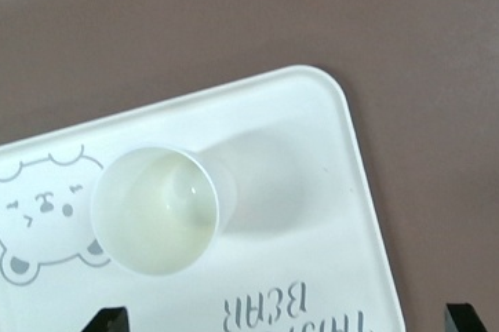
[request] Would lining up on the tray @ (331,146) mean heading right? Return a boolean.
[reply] true
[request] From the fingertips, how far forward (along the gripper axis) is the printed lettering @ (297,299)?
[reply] roughly 20.4 centimeters
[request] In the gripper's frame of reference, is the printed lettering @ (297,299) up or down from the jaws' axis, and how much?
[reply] down by 9.2 centimeters
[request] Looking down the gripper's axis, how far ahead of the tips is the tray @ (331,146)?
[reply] roughly 21.6 centimeters
